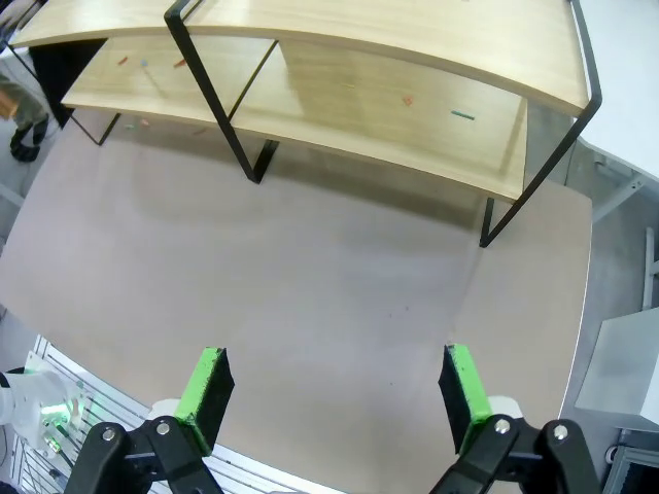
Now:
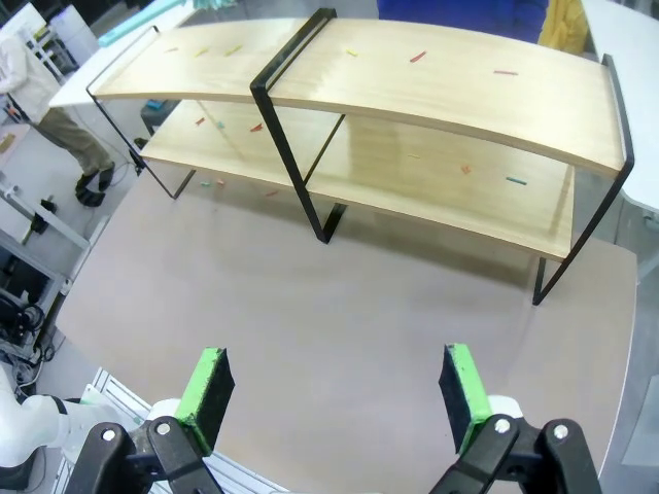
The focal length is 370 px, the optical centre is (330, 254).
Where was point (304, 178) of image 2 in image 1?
[228, 113]
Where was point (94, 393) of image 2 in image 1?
[36, 360]
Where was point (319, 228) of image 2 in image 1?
[248, 167]
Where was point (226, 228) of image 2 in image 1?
[152, 173]
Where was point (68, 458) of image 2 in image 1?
[19, 434]
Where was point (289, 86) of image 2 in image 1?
[208, 13]
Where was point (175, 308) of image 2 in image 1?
[104, 263]
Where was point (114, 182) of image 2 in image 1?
[49, 134]
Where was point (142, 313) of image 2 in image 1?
[72, 271]
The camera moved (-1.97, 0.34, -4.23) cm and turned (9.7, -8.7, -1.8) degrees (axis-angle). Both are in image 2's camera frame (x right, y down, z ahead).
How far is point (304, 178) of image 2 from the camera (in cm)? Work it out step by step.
Match in image 1: (228, 113)
Lens distortion: too large to triangulate
Depth by eye ≈ 55.9 cm
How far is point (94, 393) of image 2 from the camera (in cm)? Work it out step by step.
Match in image 1: (36, 360)
Lens distortion: too large to triangulate
Depth by eye ≈ 78.9 cm
